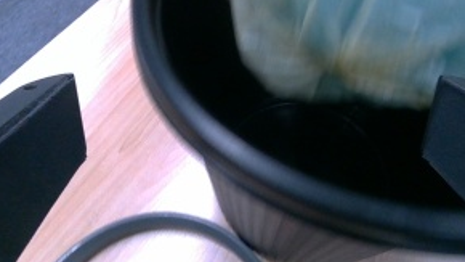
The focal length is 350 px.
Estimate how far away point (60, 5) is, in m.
1.470
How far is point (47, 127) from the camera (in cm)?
7.5
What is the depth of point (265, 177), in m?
0.121
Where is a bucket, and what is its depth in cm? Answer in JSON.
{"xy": [332, 193], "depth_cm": 11.7}
